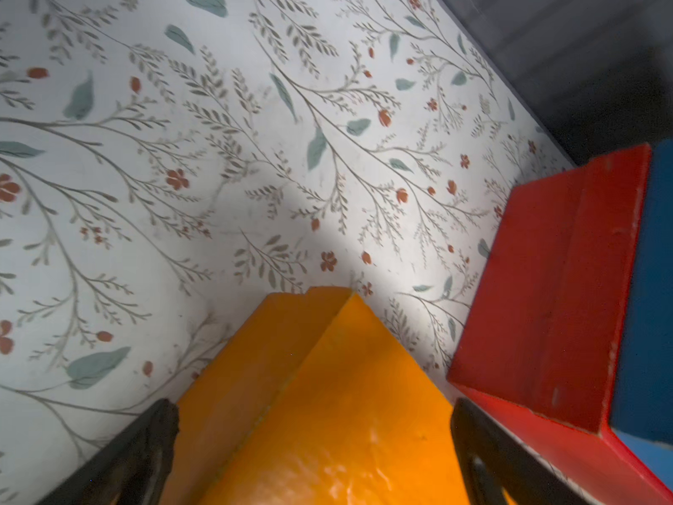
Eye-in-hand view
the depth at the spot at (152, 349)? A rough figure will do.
17 centimeters.
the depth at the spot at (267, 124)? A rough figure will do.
22 centimeters.
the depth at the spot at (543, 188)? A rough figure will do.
34 centimeters.
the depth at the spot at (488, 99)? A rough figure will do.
38 centimeters.
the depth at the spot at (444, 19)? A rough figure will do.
35 centimeters.
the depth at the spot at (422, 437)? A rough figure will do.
15 centimeters.
